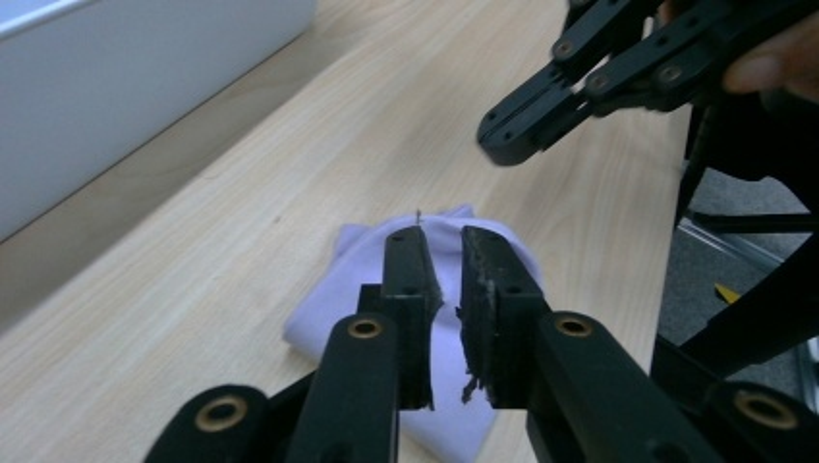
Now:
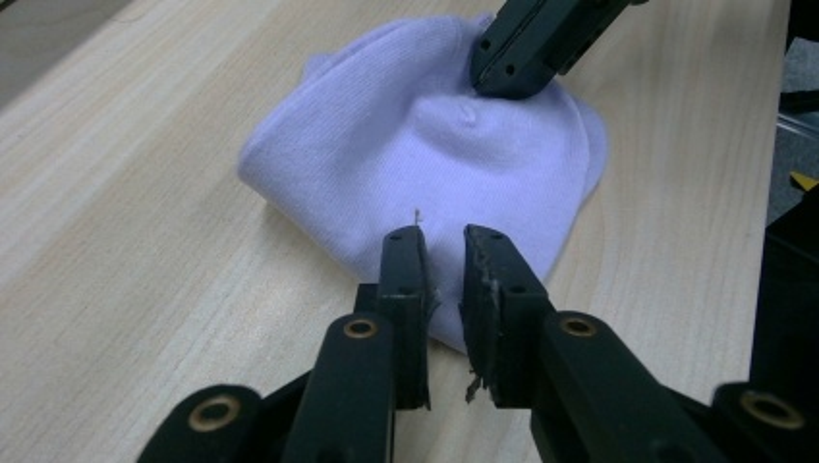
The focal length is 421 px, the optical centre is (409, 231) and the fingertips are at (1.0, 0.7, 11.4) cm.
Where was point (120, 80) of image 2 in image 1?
[202, 225]
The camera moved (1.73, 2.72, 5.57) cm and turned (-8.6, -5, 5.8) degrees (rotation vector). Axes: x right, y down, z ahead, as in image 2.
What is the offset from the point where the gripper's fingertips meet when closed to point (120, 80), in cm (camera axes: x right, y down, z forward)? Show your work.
In image 1: (202, 225)
Lens distortion: small
With the camera's turn undone = (202, 225) rotated by (8.6, 5, -5.8) degrees = (241, 181)
Shift in x = 241 - 120 = 121 px
Pixels from centre = 241 - 409 = -168 px
Depth = (focal length · move right - pixels from centre · move ahead) / shift = (421 · 1.73 - (-168) · 5.57) / 121 = (728.33 - (-935.76)) / 121 = 1664.09 / 121 = 13.8 cm
Right of the camera = (x - centre x) · depth / focal length = (120 - 409) · 13.8 / 421 = -9.5 cm
Down from the camera = (y - centre y) · depth / focal length = (80 - 231) · 13.8 / 421 = -4.9 cm
Offset = (right, down, depth) - fingertips = (-9.5, -4.9, 13.8) - (1.0, 0.7, 11.4) = (-10.5, -5.6, 2.4) cm
Between the fingers? no
